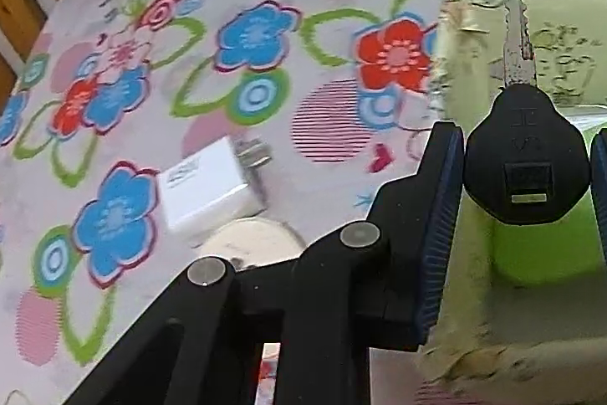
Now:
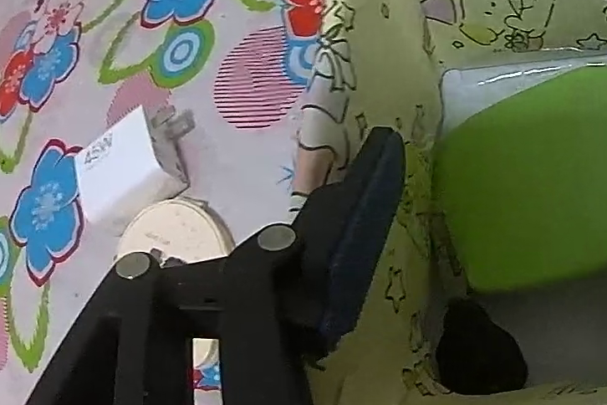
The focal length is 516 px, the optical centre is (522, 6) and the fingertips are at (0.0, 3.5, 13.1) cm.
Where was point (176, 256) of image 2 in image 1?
[254, 263]
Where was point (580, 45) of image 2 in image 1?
out of view
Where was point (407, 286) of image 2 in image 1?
[481, 271]
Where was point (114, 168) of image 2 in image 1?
[199, 188]
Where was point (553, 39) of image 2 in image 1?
[589, 97]
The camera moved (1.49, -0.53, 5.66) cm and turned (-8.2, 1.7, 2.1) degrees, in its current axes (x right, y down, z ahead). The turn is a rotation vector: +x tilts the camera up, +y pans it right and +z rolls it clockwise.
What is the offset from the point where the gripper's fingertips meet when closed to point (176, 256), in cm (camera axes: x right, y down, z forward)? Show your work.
Match in image 1: (254, 263)
Lens distortion: too large to triangulate
Depth ~ 16.9 cm
Right of the camera ~ -15.2 cm
Down from the camera ~ 11.0 cm
From the fingertips = (right, down, depth) - fingertips = (-15.2, 11.0, 16.9) - (0.0, 3.5, 13.1) = (-15.2, 7.5, 3.8) cm
Between the fingers? no
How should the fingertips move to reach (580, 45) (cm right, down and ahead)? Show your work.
Match in image 1: out of view, so can't triangulate
Depth ~ 20.7 cm
Right of the camera = (x - centre x) * depth / focal length = (580 - 522) * 20.7 / 516 = 2.3 cm
Down from the camera = (y - centre y) * depth / focal length = (45 - 6) * 20.7 / 516 = 1.6 cm
From the fingertips = (right, down, depth) - fingertips = (2.3, 1.6, 20.7) - (0.0, 3.5, 13.1) = (2.3, -1.9, 7.6) cm
Between the fingers? no
